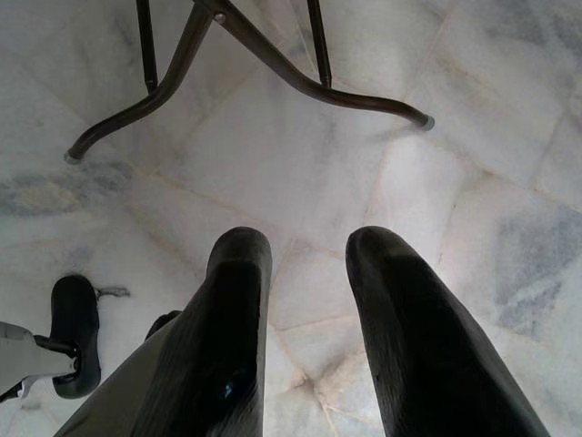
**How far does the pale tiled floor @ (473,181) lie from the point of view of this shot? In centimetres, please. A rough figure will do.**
66 centimetres

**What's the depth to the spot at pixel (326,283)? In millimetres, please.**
635 millimetres

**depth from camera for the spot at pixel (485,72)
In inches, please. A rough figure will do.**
27 inches

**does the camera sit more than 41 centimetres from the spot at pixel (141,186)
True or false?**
true

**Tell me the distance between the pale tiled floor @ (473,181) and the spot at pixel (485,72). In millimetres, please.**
201 millimetres

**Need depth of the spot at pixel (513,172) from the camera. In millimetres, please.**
668 millimetres

